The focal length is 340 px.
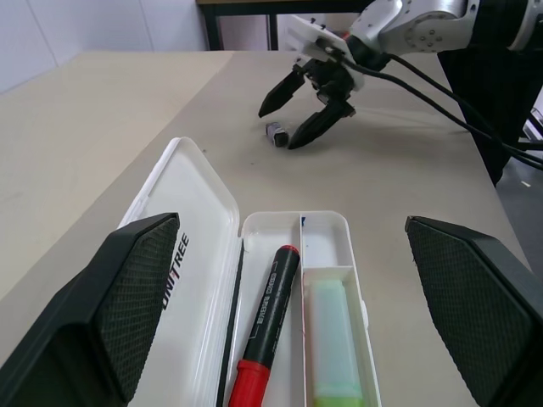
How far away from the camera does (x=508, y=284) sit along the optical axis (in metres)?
0.062

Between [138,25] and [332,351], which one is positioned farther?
[138,25]

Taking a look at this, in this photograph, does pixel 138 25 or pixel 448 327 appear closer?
pixel 448 327

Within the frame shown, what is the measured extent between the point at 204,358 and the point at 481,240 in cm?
16.3

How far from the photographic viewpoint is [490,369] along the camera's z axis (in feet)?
0.211

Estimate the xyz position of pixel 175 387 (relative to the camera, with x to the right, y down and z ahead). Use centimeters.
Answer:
(-4.8, 9.3, 16.9)

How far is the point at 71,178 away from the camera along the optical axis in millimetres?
392

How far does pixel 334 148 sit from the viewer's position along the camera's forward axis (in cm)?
39.0

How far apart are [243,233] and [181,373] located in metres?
0.119

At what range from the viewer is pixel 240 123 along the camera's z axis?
45.8 centimetres

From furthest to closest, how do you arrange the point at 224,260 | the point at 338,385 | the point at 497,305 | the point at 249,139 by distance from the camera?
1. the point at 249,139
2. the point at 224,260
3. the point at 338,385
4. the point at 497,305

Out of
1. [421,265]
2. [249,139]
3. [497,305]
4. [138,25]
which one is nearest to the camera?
[497,305]

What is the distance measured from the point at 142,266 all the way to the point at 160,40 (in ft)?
3.630

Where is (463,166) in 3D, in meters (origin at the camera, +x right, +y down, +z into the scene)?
(0.201, -0.040, 0.347)

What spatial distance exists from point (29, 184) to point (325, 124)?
35.2 cm

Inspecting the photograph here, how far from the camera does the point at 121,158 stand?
0.417 m

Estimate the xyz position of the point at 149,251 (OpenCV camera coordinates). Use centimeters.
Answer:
(-2.9, 1.1, 8.0)

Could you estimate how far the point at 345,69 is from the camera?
1.141ft

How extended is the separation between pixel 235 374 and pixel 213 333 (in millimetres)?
26

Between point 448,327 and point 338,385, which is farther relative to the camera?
point 338,385

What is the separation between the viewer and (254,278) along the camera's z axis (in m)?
0.251

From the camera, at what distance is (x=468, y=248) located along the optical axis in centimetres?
7.2

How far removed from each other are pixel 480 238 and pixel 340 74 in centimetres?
31.4
